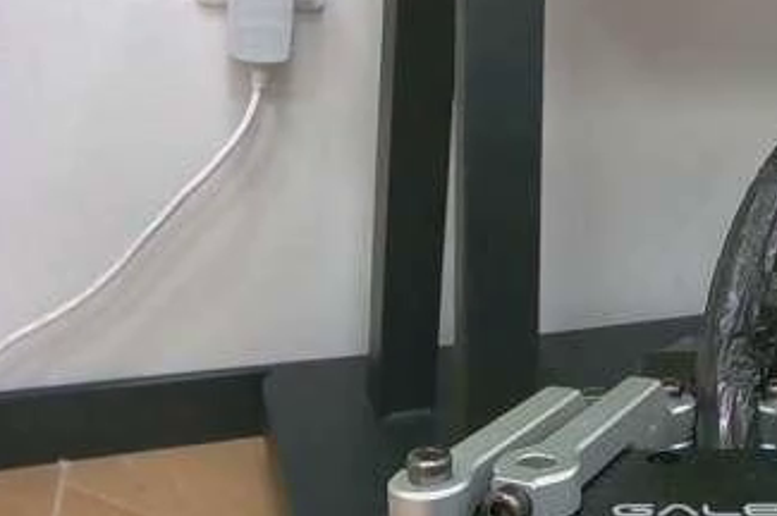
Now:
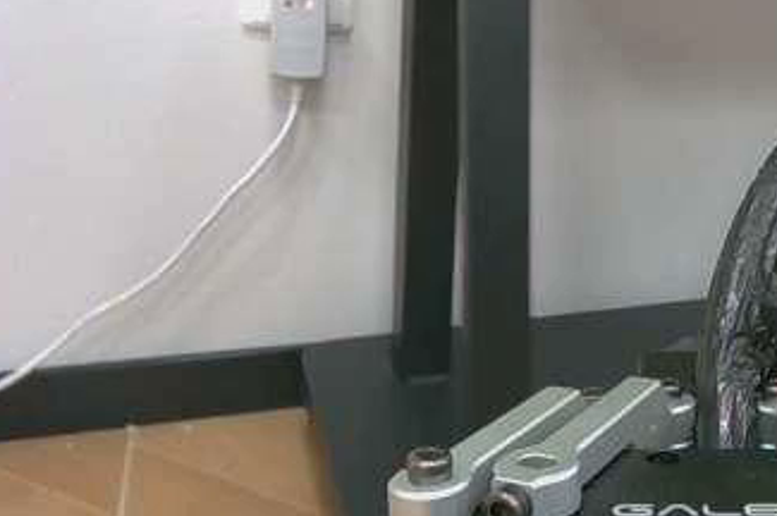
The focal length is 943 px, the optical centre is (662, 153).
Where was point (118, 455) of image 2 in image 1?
[45, 497]
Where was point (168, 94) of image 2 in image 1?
[107, 79]
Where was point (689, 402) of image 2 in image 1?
on the gripper
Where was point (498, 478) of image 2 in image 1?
on the gripper
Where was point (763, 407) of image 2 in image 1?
on the gripper
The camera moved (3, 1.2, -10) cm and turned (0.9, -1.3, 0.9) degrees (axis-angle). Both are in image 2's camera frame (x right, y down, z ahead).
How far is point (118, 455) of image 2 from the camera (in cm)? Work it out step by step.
In image 1: (45, 497)
Lens distortion: small
Without the rotation = (45, 497) rotated by (-0.9, 1.3, -0.9) degrees = (77, 518)
Disparity in y = 518 - 455 = 63 px
Pixels from centre = 518 - 153 = 365 px
Depth = (focal length × move down - pixels from centre × move ahead) / disparity = (943 × 1.2 - 365 × (-10)) / 63 = (1131.6 - (-3650)) / 63 = 4781.6 / 63 = 75.9 cm
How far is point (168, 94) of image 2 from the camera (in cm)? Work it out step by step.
In image 1: (107, 79)
Lens distortion: small
Without the rotation = (107, 79) rotated by (-0.9, 1.3, -0.9) degrees = (135, 103)
Disparity in x = 135 - 168 = -33 px
Pixels from centre = 135 - 662 = -527 px
Depth = (focal length × move right - pixels from centre × move ahead) / disparity = (943 × 3 - (-527) × (-10)) / (-33) = (2829 - 5270) / (-33) = -2441 / (-33) = 74.0 cm
